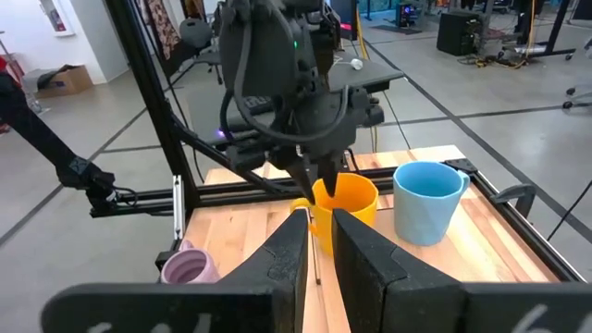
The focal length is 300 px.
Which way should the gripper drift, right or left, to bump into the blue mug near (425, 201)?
Right.
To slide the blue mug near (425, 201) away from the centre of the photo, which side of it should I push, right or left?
Left.
